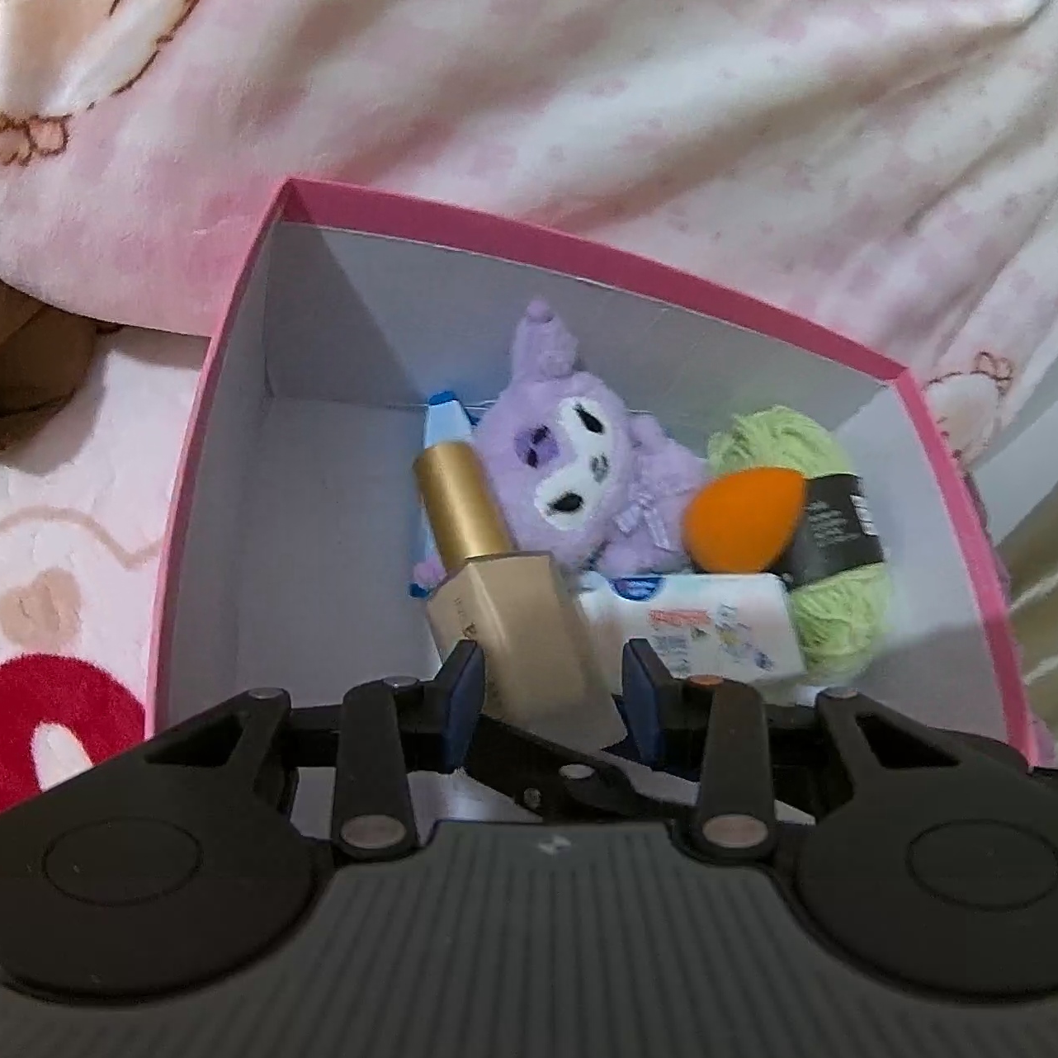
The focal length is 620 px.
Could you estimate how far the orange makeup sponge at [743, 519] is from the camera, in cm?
It's about 22.1 cm away.
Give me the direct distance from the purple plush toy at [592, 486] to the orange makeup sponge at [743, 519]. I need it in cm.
roughly 5.9 cm
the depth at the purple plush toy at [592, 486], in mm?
It's roughly 213 mm from the lens.
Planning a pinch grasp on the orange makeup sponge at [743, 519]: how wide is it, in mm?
Looks like 45 mm.
